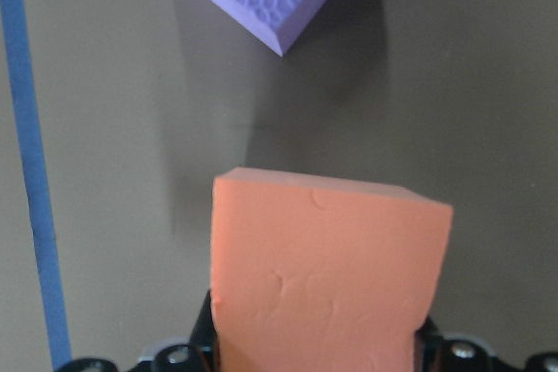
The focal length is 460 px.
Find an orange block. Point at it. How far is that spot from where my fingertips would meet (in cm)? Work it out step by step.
Where the fingertips would meet: pixel (309, 310), depth ≈ 15.9 cm
Orange block: pixel (325, 267), depth ≈ 12.2 cm
Forward = object depth - fingertip depth = 12.2 - 15.9 = -3.7 cm
Right of the fingertips ≈ 0.2 cm
Down from the fingertips ≈ -2.1 cm
Distance = √(forward² + right² + down²) = √((-3.7)² + 0.2² + (-2.1)²) = 4.3 cm
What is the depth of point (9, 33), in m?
0.191
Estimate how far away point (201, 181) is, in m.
0.202
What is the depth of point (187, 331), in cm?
21.5
